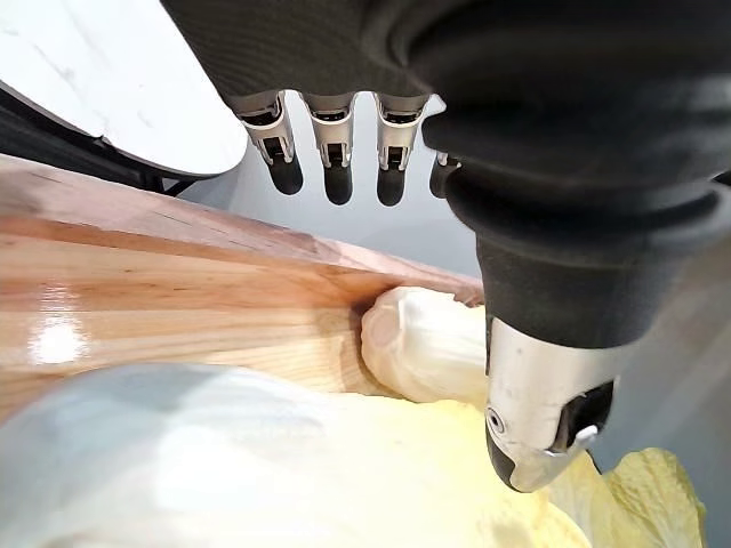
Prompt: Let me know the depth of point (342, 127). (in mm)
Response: Estimated at 147 mm.

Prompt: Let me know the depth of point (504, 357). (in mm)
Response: Estimated at 87 mm.

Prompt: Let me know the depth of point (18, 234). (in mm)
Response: Estimated at 97 mm.

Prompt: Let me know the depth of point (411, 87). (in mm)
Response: Estimated at 84 mm.

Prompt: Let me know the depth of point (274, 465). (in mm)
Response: Estimated at 124 mm.

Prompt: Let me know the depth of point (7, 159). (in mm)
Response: Estimated at 101 mm.

